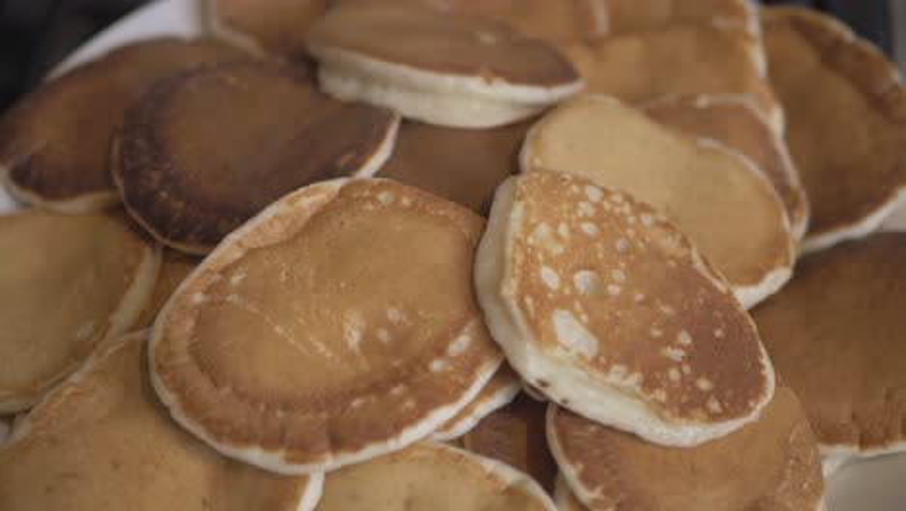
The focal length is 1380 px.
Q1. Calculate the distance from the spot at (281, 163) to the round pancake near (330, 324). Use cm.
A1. Close to 7.1 cm.

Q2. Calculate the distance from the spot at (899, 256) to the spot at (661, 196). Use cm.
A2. Close to 7.2 cm.

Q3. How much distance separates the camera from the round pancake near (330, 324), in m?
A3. It's roughly 0.359 m from the lens.

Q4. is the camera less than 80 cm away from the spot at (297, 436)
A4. yes

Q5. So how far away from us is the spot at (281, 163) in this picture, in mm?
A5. Approximately 411 mm.

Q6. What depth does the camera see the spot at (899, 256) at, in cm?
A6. 40.9 cm.

